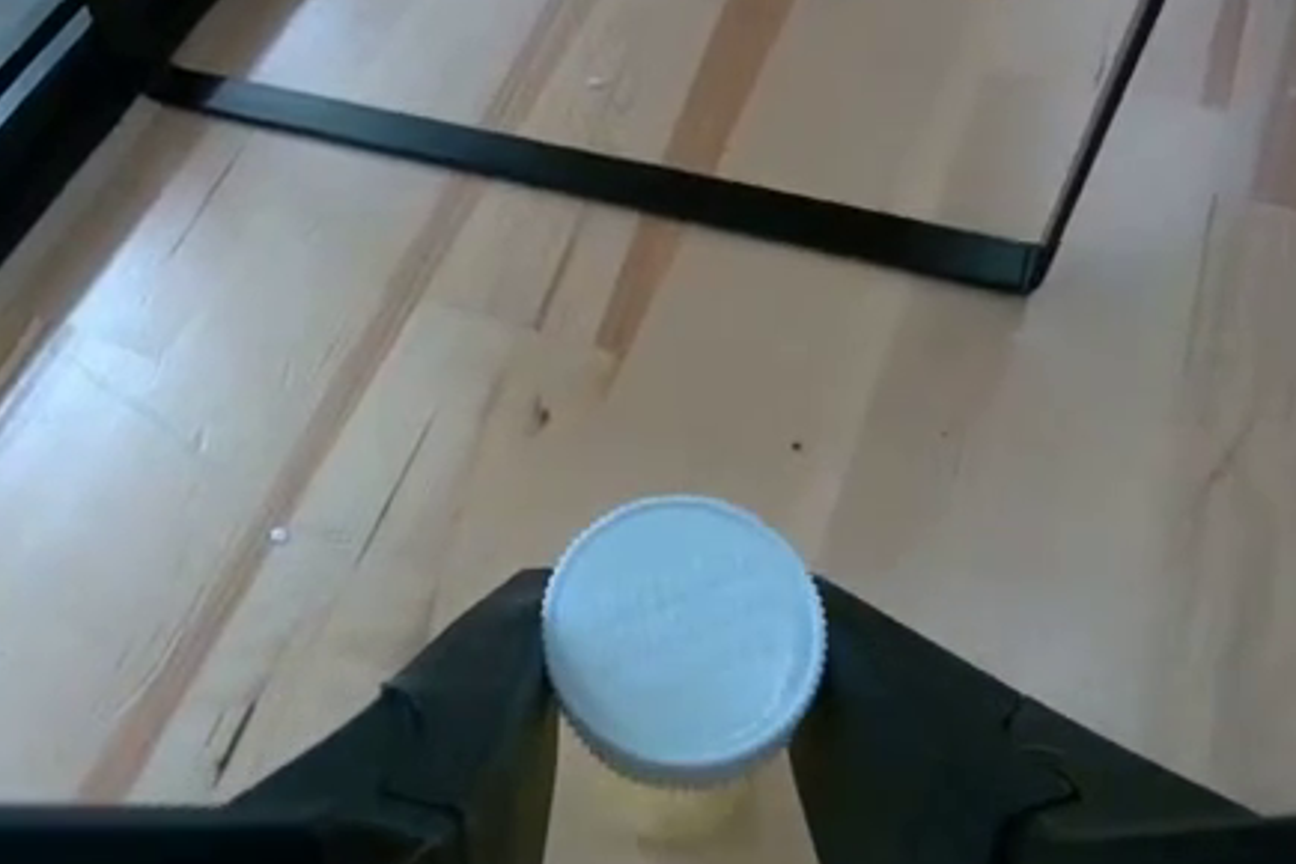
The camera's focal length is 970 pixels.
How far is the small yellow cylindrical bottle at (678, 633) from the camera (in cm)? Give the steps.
Real size ≈ 2.7 cm
Edge pixels: (600, 516), (764, 762)
Size in the image = √((764 - 600)² + (762 - 516)²) = 296 px
Distance from the camera = focal length × real size / size in the image = 970 × 2.7 / 296 = 8.8 cm
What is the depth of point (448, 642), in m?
0.085
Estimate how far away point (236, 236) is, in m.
0.204
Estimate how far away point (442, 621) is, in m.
0.157
